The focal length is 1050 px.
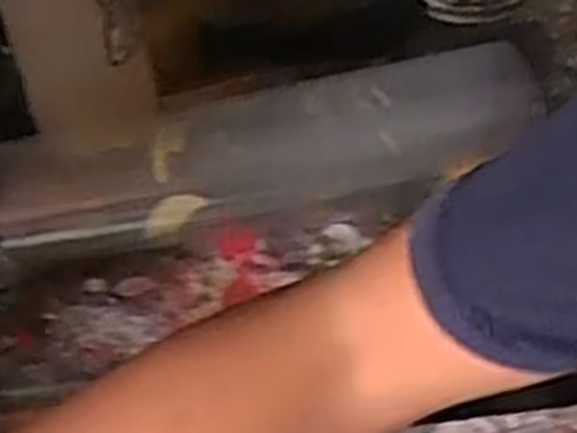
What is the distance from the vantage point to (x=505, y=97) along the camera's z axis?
605 mm

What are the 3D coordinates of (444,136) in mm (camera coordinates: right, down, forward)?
(90, -46, 613)

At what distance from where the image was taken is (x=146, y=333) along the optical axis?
0.587 metres

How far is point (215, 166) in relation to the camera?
1.956 ft

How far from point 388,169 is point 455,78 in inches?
2.55

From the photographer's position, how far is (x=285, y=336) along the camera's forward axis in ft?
1.214

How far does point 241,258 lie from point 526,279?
30.4 centimetres

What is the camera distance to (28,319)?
1.942 ft

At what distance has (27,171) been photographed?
600 millimetres

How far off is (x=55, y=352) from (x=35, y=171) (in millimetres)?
106

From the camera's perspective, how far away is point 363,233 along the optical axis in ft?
2.029

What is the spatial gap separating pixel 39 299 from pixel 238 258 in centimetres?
11.8

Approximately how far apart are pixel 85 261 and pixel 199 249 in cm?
6.6

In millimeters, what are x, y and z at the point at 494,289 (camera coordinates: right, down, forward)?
(64, 23, 330)

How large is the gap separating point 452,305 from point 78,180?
320 mm

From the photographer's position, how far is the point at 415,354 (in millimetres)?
372

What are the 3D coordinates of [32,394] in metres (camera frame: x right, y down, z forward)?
(-0.138, 0.096, 0.562)

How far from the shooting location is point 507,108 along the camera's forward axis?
0.609 metres
